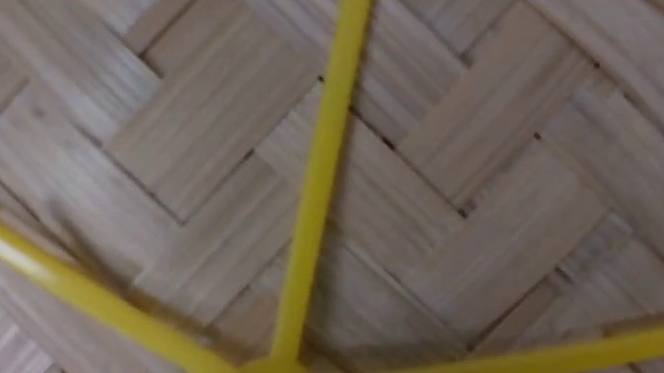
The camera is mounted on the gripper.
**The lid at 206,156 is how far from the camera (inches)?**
5.5in.

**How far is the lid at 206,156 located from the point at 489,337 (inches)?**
2.1in.

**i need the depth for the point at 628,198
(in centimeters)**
14.3cm.

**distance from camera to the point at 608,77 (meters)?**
0.140m.

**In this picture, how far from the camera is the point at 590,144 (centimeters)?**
14.1cm.

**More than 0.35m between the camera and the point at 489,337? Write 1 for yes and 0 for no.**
0

